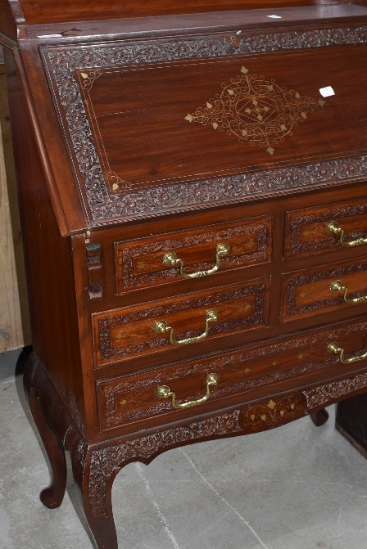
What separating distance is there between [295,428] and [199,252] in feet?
3.82

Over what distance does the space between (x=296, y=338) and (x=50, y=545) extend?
0.89m

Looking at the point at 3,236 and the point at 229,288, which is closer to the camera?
the point at 229,288

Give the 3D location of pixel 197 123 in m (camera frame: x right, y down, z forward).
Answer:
(0.03, -0.32, 1.60)

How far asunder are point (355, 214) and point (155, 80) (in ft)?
1.78

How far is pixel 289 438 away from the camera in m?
2.51

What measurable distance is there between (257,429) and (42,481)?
0.81 metres

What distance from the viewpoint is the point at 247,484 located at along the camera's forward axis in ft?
7.52

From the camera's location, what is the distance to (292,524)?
2137 millimetres

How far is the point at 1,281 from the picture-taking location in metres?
2.70

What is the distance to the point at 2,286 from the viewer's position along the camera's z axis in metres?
2.71

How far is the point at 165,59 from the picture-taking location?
1629 millimetres

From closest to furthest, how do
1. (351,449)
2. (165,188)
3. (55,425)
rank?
(165,188) < (55,425) < (351,449)

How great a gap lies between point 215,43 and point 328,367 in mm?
817

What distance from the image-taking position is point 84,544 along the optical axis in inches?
81.8

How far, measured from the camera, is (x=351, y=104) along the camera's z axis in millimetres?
1759

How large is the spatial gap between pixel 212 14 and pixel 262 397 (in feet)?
3.08

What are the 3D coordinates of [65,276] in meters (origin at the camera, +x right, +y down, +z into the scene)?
(-0.24, 0.01, 1.59)

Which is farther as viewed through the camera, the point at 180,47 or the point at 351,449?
the point at 351,449

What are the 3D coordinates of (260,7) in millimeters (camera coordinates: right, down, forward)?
(193, -674, 1940)

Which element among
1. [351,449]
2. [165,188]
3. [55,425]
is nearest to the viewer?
[165,188]

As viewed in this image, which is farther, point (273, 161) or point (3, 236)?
point (3, 236)

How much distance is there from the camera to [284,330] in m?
1.78
